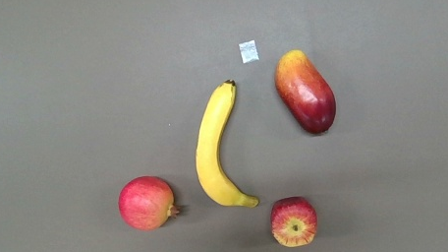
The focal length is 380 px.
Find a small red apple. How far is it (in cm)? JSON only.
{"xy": [294, 216], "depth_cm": 51.9}
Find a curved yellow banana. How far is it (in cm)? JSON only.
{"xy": [215, 183], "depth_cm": 55.1}
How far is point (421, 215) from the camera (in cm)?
56.5
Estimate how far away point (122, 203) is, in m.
0.53
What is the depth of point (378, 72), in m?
0.55
